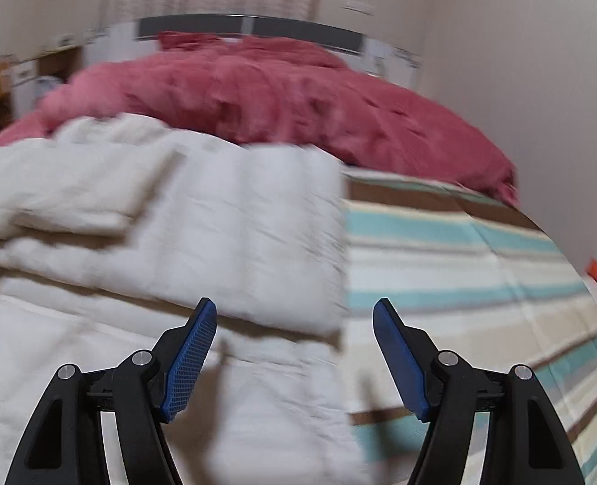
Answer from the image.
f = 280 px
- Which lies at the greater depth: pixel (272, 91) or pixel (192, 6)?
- Pixel (192, 6)
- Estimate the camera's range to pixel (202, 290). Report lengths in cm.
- Around 14.3 centimetres
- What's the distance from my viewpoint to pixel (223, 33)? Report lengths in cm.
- Around 167.9 centimetres
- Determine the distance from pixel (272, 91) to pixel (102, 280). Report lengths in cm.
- Around 47.6 centimetres
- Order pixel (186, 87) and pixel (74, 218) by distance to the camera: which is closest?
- Pixel (74, 218)
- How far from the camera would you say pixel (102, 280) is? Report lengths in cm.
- Around 13.6 centimetres
